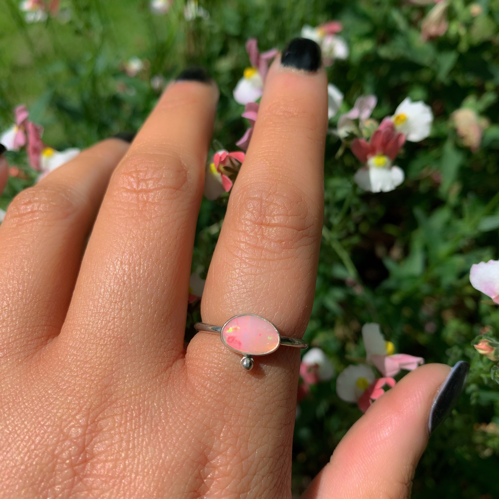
Of the pink flower at column 253, row 74 and the ring, the one nearer the lens is the ring.
The longest side of the ring is approximately 0.021 m.
The actual length of the pink flower at column 253, row 74 is close to 0.017 m.
Going straight from the ring at column 250, row 336 to the pink flower at column 253, row 74 covers 0.079 m.
